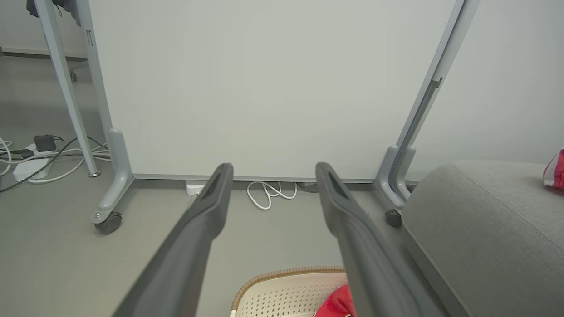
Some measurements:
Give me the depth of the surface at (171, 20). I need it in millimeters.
526mm, roughly.
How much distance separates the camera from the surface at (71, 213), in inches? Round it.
26in or so.
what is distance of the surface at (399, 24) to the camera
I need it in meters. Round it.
It's about 0.60m away.
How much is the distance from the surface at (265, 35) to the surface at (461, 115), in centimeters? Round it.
About 76cm, straight-line.
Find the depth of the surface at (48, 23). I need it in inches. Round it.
I'd estimate 23in.
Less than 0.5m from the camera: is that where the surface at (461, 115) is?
No
